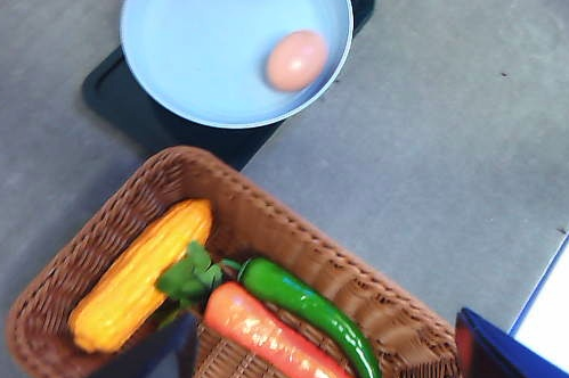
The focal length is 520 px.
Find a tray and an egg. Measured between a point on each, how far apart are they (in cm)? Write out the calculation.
Tray: at (112, 92), depth ~ 48.4 cm
Egg: at (298, 58), depth ~ 47.7 cm
Difference across the image ~ 17.6 cm
Depth difference = 48.4 - 47.7 = 0.7 cm
Distance = sqrt(difference across the image**2 + depth difference**2) = sqrt(17.6**2 + 0.7**2) = 17.6 cm
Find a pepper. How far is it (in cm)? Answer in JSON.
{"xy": [265, 279], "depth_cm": 39.6}
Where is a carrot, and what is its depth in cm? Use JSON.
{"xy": [236, 314], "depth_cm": 38.2}
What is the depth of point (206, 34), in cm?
50.8
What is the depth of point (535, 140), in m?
0.500
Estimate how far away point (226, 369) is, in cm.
41.1
